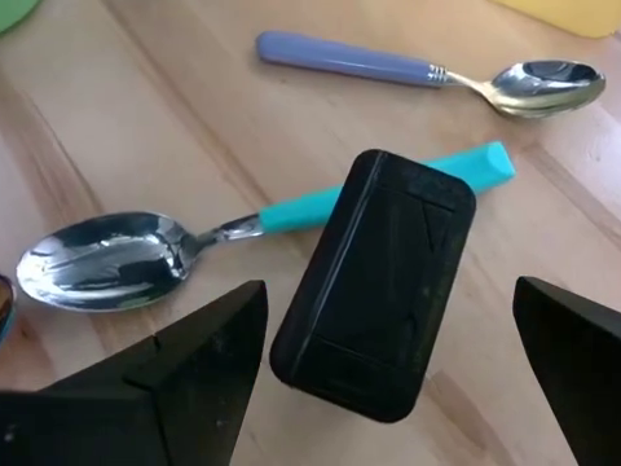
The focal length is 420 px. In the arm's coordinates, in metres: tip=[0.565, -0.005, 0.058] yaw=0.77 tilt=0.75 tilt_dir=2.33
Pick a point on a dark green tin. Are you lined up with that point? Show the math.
Dark green tin: pixel (377, 285)
Going straight down, the gripper lands at: (402, 303)
Offset right in the image ≈ -0.007 m
Offset up in the image ≈ 0.001 m
Image right, in the arm's axes = (cos(yaw), sin(yaw)) = (cos(0.77), sin(0.77)) = (0.718, 0.696)
Image up, in the arm's axes = (-sin(yaw), cos(yaw)) = (-0.696, 0.718)
Move = offset right × image right + offset up × image up = -0.007 × (0.718, 0.696) + 0.001 × (-0.696, 0.718) = (-0.006, -0.004) m
Target = tip + move = (0.565, -0.005) + (-0.006, -0.004) = (0.559, -0.009) m
Distance to move = √((-0.006)² + (-0.004)²) = 0.007 m
Lined up (within 0.02 m)? 0.007 < 0.02, so yes
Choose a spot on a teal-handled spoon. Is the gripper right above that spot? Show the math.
Teal-handled spoon: pixel (144, 253)
Going straight down, the gripper lands at: (402, 303)
Offset right in the image ≈ -0.091 m
Offset up in the image ≈ 0.028 m
Image right, in the arm's axes = (cos(yaw), sin(yaw)) = (cos(0.77), sin(0.77)) = (0.718, 0.696)
Image up, in the arm's axes = (-sin(yaw), cos(yaw)) = (-0.696, 0.718)
Move = offset right × image right + offset up × image up = -0.091 × (0.718, 0.696) + 0.028 × (-0.696, 0.718) = (-0.085, -0.043) m
Target = tip + move = (0.565, -0.005) + (-0.085, -0.043) = (0.480, -0.048) m
Distance to move = √((-0.085)² + (-0.043)²) = 0.095 m
Lined up (within 0.02 m)? 0.095 ≥ 0.02, so no
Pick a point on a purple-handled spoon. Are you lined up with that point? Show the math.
Purple-handled spoon: pixel (401, 67)
Going straight down, the gripper lands at: (402, 303)
Offset right in the image ≈ 0.009 m
Offset up in the image ≈ 0.129 m
Image right, in the arm's axes = (cos(yaw), sin(yaw)) = (cos(0.77), sin(0.77)) = (0.718, 0.696)
Image up, in the arm's axes = (-sin(yaw), cos(yaw)) = (-0.696, 0.718)
Move = offset right × image right + offset up × image up = 0.009 × (0.718, 0.696) + 0.129 × (-0.696, 0.718) = (-0.083, 0.099) m
Target = tip + move = (0.565, -0.005) + (-0.083, 0.099) = (0.482, 0.094) m
Distance to move = √((-0.083)² + 0.099²) = 0.129 m
Lined up (within 0.02 m)? 0.129 ≥ 0.02, so no
